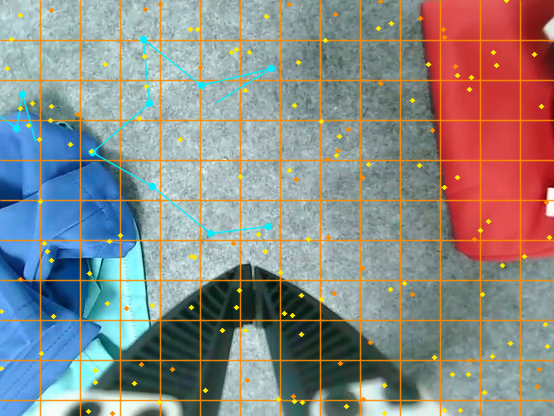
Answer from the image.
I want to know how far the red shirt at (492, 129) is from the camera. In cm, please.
17.9
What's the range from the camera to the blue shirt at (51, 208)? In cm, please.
16.4
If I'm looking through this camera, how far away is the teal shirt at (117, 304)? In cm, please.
19.5
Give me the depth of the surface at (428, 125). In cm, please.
18.0
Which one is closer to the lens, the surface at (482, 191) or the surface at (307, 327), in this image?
surface at (307, 327)
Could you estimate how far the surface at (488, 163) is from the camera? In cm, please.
18.0
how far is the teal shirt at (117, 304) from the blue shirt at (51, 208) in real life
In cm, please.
5.9
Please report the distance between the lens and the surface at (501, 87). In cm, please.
17.9
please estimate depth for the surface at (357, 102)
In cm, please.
17.5
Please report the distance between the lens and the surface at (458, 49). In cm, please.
17.8
